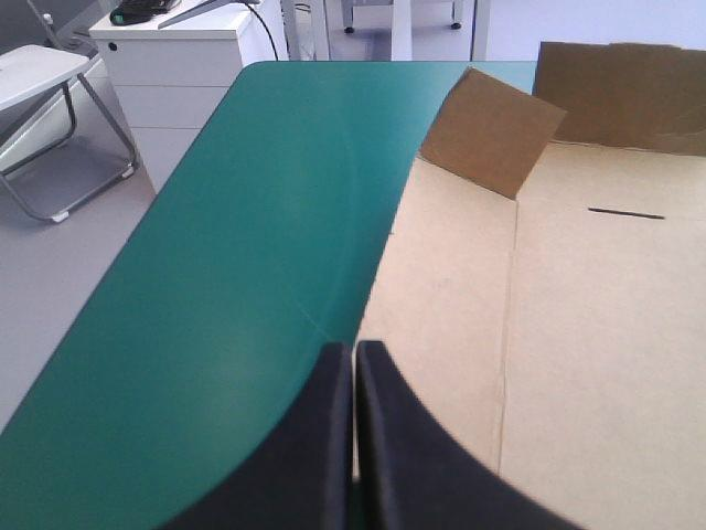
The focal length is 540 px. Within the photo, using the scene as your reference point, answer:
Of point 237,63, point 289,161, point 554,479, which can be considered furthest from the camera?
point 237,63

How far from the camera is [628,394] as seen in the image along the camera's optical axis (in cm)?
31.5

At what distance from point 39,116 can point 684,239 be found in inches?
85.67

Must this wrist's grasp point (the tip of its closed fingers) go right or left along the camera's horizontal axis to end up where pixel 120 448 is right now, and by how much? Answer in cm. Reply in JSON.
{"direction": "left", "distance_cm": 14.2}

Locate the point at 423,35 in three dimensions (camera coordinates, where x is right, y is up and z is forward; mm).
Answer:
(318, 864, 2343)

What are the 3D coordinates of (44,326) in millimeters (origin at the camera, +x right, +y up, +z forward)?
(-737, -215, 1336)

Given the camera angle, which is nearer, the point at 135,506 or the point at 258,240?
the point at 135,506

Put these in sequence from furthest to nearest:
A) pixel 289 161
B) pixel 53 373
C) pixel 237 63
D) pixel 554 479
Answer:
pixel 237 63, pixel 289 161, pixel 53 373, pixel 554 479

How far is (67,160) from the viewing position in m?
1.833

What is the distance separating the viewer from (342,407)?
89 mm

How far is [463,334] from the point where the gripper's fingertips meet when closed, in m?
0.234

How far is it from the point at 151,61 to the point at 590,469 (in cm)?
135.5

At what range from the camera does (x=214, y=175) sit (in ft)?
1.785

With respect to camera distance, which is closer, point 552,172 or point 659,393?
point 659,393

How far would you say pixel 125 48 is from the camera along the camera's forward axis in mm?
1346

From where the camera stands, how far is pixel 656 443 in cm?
29.4

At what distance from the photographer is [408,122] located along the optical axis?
59.4cm

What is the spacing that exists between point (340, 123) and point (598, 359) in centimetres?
37.3

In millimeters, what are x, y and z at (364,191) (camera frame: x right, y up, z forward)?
(15, 43, 508)

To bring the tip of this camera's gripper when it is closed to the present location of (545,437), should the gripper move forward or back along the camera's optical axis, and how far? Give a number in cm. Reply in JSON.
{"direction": "forward", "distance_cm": 17.6}

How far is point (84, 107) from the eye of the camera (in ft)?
6.876

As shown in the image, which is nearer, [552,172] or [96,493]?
[96,493]

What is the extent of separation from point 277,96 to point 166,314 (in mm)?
336

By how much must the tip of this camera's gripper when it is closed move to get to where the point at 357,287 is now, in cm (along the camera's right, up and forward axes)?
(0.6, -0.7, 30.1)

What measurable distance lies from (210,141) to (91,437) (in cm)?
33.5

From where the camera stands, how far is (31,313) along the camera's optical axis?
1370 millimetres

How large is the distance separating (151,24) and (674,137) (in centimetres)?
121.1
